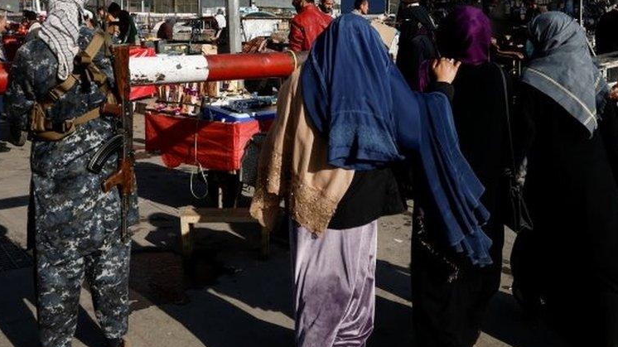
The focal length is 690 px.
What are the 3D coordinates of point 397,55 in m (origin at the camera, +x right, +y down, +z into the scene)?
(0.79, -1.07, 6.23)

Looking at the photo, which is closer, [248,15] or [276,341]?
[276,341]

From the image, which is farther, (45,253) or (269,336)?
(269,336)

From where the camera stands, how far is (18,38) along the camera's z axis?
41.2 feet

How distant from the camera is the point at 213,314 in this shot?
3.93 meters

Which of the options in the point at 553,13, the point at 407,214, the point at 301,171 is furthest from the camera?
the point at 407,214

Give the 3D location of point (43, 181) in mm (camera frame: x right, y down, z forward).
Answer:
(-1149, 36, 2997)

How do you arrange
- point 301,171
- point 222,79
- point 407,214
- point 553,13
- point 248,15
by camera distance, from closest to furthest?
point 301,171 → point 553,13 → point 222,79 → point 407,214 → point 248,15

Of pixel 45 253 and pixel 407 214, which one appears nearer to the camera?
pixel 45 253

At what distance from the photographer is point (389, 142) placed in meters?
2.66

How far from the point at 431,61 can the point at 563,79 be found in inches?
24.5

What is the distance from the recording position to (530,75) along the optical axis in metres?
3.19

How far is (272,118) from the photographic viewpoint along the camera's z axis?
5273 mm

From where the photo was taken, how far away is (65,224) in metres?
3.00

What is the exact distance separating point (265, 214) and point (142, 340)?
1.14 metres

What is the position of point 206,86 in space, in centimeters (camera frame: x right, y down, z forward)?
(-113, -96, 768)

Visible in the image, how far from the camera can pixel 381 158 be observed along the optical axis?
2655 mm

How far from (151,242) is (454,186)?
3000mm

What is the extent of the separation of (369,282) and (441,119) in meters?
0.77

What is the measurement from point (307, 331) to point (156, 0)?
116 feet

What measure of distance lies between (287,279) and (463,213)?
5.99 feet

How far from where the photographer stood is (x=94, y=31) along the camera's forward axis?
9.96 ft

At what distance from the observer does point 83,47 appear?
2.97m
